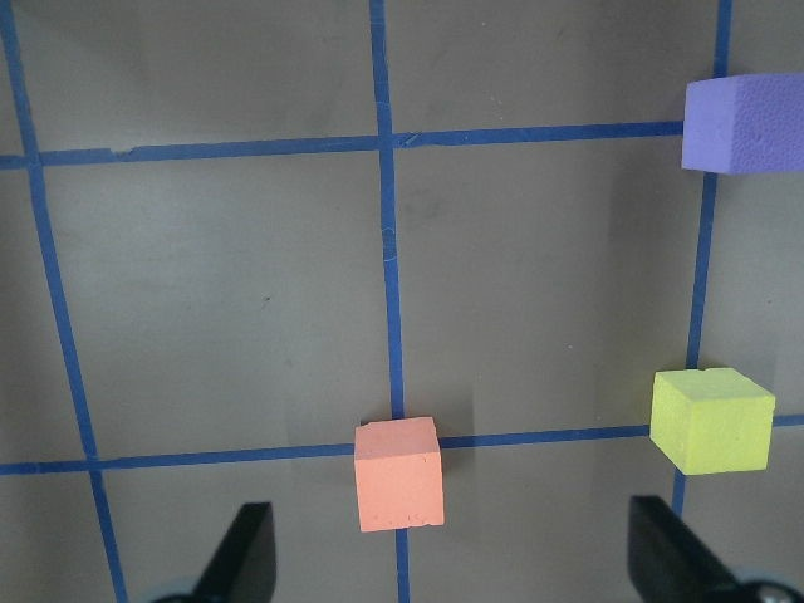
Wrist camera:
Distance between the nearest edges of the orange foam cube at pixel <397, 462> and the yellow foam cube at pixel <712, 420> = 17.0 centimeters
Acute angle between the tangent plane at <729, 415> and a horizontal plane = 4°
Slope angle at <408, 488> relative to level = 2°
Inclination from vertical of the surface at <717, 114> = 1°
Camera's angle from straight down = 16°
